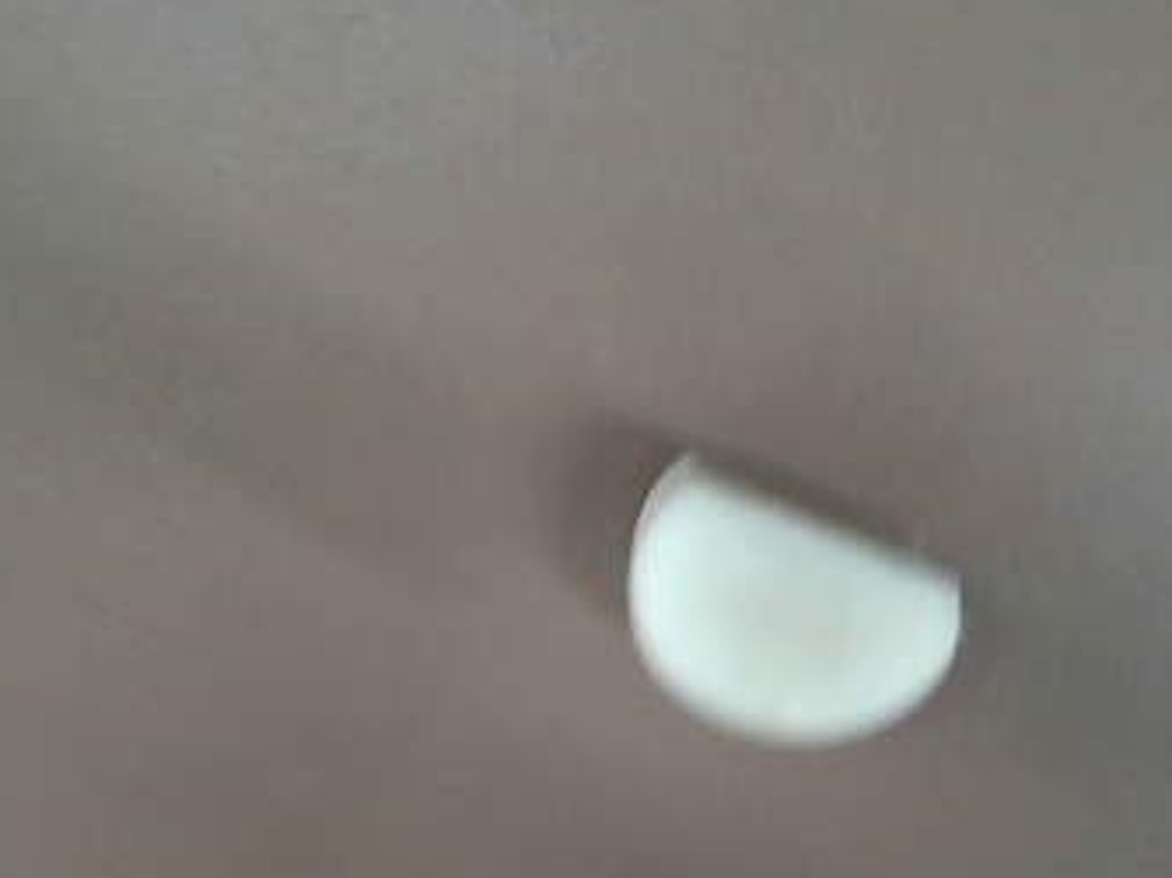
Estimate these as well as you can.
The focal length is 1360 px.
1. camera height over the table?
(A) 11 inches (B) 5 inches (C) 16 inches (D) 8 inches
(A)
